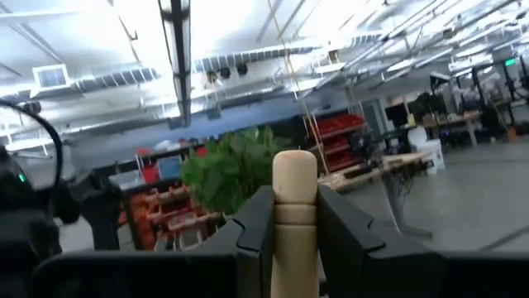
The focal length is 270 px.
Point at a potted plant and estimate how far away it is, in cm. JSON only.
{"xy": [225, 175], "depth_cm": 43.8}
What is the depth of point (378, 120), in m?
5.17
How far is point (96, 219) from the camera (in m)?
0.56
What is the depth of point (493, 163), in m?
4.20
